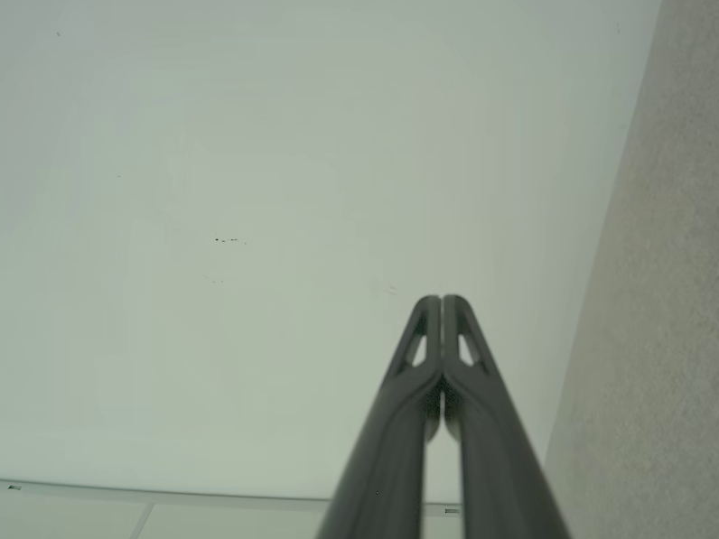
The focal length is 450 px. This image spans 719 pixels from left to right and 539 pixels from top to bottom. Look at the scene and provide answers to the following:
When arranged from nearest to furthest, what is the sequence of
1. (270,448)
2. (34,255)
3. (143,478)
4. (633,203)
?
(633,203) < (34,255) < (270,448) < (143,478)

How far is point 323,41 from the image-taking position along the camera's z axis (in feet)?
1.74

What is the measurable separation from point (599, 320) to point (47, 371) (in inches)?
39.22

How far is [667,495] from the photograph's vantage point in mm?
227

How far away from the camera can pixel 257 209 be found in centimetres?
66.5

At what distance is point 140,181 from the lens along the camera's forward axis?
0.67 metres

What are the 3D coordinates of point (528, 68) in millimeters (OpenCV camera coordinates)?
(195, -236, 492)

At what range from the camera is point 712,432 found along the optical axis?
0.612 ft

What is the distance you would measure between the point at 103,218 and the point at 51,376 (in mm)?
418

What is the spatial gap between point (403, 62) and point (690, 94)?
0.36 meters

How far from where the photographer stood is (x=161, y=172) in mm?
659

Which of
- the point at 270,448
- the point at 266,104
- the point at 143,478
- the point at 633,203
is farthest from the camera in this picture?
the point at 143,478

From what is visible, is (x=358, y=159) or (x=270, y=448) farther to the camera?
(x=270, y=448)

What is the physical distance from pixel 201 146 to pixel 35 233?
0.33 metres

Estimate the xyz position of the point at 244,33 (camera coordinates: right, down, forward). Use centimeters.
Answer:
(-13.1, -27.4, 54.6)

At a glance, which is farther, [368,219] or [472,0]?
[368,219]

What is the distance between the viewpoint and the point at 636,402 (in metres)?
0.27

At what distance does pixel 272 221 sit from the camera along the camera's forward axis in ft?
2.21

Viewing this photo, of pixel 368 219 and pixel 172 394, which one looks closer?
pixel 368 219

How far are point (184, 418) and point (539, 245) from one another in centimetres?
75.1

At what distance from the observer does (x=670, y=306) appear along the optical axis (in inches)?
9.03

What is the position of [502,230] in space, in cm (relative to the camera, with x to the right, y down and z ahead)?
(20.4, -5.7, 61.0)

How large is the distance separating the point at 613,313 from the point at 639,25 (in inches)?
13.51
